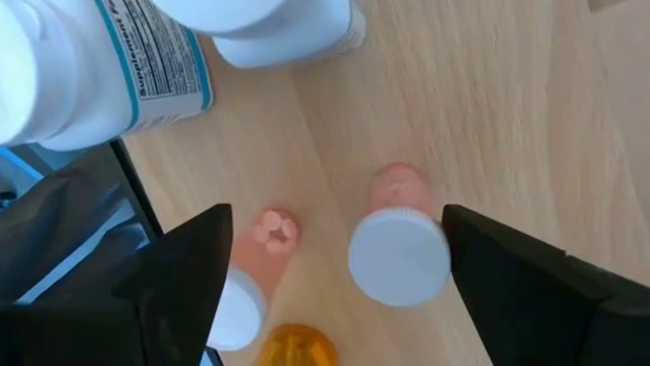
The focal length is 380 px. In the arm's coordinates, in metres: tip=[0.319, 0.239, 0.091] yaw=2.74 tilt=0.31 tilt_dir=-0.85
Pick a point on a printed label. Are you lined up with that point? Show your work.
Printed label: at (158, 48)
Where the gripper would land: (368, 167)
Offset right in the image ≈ -0.070 m
Offset up in the image ≈ 0.047 m
Image right, in the arm's axes = (cos(yaw), sin(yaw)) = (cos(2.74), sin(2.74)) = (-0.920, 0.391)
Image up, in the arm's axes = (-sin(yaw), cos(yaw)) = (-0.391, -0.920)
Move = offset right × image right + offset up × image up = -0.070 × (-0.920, 0.391) + 0.047 × (-0.391, -0.920) = (0.046, -0.071) m
Target = tip + move = (0.319, 0.239) + (0.046, -0.071) = (0.365, 0.168) m
Length of the move = √(0.046² + (-0.071)²) = 0.085 m
Lined up (within 0.02 m)? 0.085 ≥ 0.02, so no
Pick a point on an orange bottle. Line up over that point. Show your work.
Orange bottle: at (399, 253)
Where the gripper would land: (368, 167)
Offset right in the image ≈ 0.015 m
Offset up in the image ≈ -0.005 m
Image right, in the arm's axes = (cos(yaw), sin(yaw)) = (cos(2.74), sin(2.74)) = (-0.920, 0.391)
Image up, in the arm's axes = (-sin(yaw), cos(yaw)) = (-0.391, -0.920)
Move = offset right × image right + offset up × image up = 0.015 × (-0.920, 0.391) + (-0.005) × (-0.391, -0.920) = (-0.012, 0.010) m
Target = tip + move = (0.319, 0.239) + (-0.012, 0.010) = (0.307, 0.249) m
Length of the move = √((-0.012)² + 0.010²) = 0.016 m
Lined up to begin with (within 0.02 m)? 0.016 < 0.02, so yes
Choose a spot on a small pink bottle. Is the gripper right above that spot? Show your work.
Small pink bottle: at (266, 246)
Where the gripper would land: (368, 167)
Offset right in the image ≈ -0.041 m
Offset up in the image ≈ -0.034 m
Image right, in the arm's axes = (cos(yaw), sin(yaw)) = (cos(2.74), sin(2.74)) = (-0.920, 0.391)
Image up, in the arm's axes = (-sin(yaw), cos(yaw)) = (-0.391, -0.920)
Move = offset right × image right + offset up × image up = -0.041 × (-0.920, 0.391) + (-0.034) × (-0.391, -0.920) = (0.051, 0.015) m
Target = tip + move = (0.319, 0.239) + (0.051, 0.015) = (0.370, 0.254) m
Length of the move = √(0.051² + 0.015²) = 0.053 m
Lined up (within 0.02 m)? 0.053 ≥ 0.02, so no
